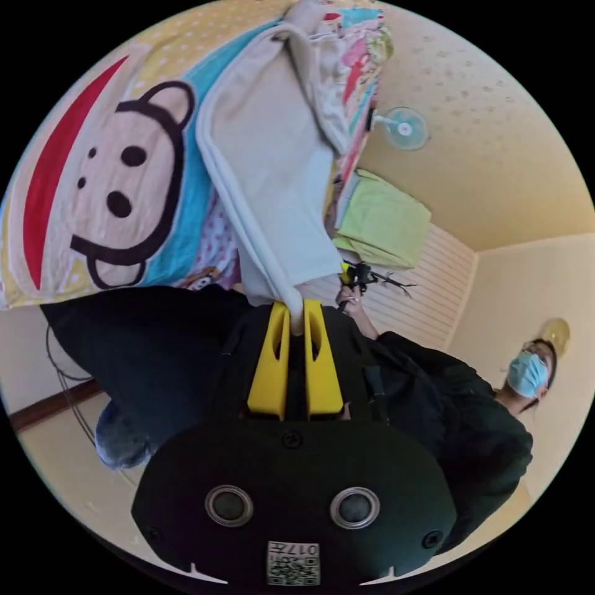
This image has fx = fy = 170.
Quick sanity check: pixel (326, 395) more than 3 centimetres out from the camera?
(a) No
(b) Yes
b
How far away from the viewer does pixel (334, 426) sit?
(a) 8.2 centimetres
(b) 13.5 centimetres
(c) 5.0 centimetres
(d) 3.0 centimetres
c
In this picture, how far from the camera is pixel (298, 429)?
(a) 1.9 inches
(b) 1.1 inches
a
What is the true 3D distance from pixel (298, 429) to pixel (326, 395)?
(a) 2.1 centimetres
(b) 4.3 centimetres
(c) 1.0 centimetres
a
